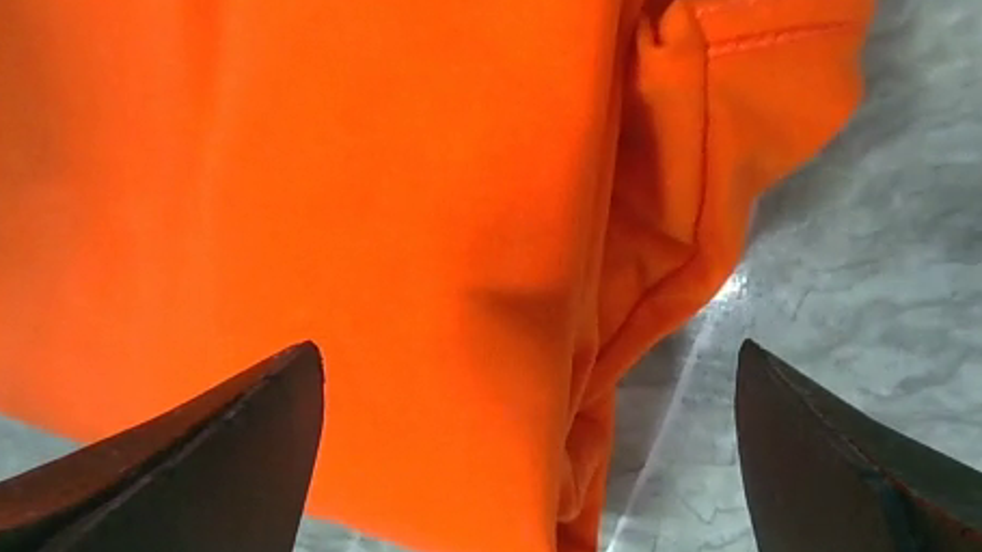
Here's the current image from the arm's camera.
From the fingertips, the distance to the orange fabric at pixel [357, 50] comes to 73 millimeters.
